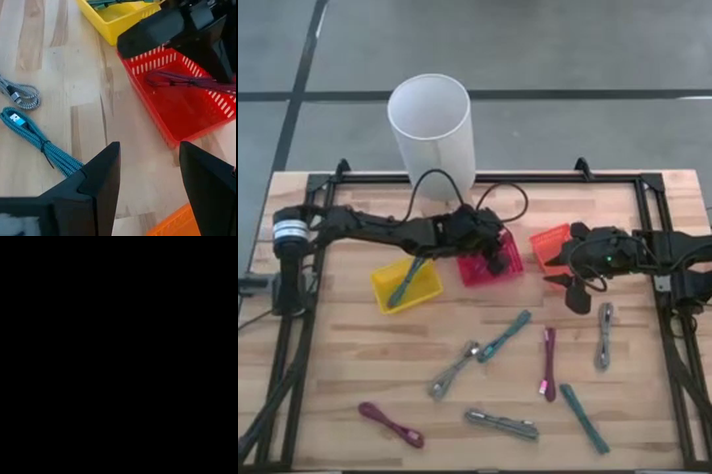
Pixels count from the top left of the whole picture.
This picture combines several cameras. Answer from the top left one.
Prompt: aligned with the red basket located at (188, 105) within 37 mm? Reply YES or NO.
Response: NO

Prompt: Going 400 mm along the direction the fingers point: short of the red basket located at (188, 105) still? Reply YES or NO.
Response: NO

